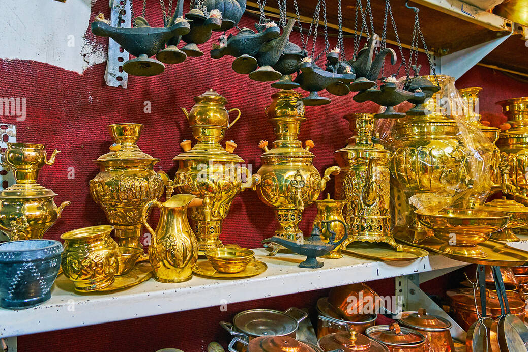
<question>Say the depth of pixel <28, 204>. In centimetres, please. Round it. Digits only.</question>
<answer>82</answer>
<question>What's the depth to the shallow brass bowl at <464, 225>? In centimetres, please. Round it. Digits only.</question>
<answer>102</answer>
<question>Estimate the distance from the camera to the brass tray at <491, 250>. In centimetres, please. Round it. Digits only.</question>
<answer>117</answer>
